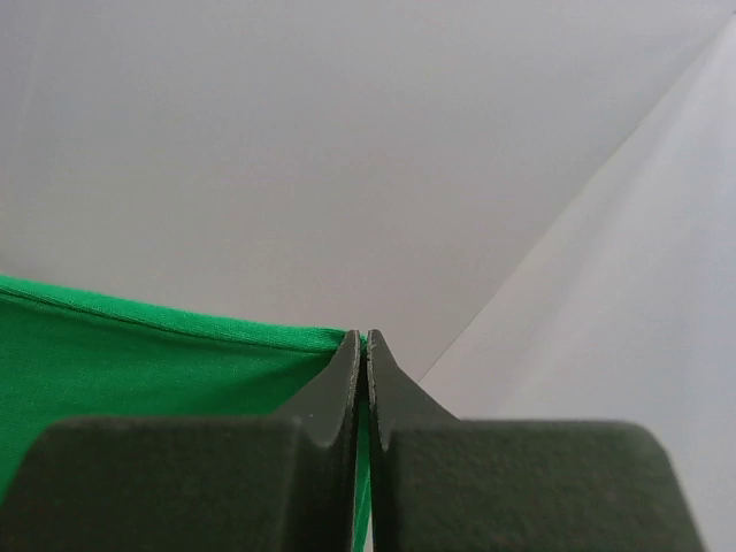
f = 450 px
**Does the camera see pixel (427, 321) at a greater distance than pixel (711, 27)?
Options: Yes | No**
Yes

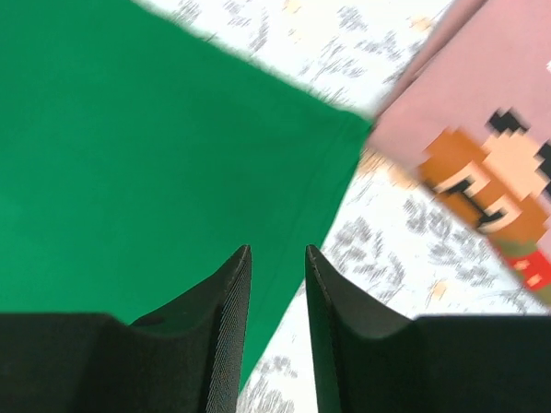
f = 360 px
**Does the camera see pixel (326, 103) at a greater distance than pixel (392, 287)?
Options: No | Yes**
No

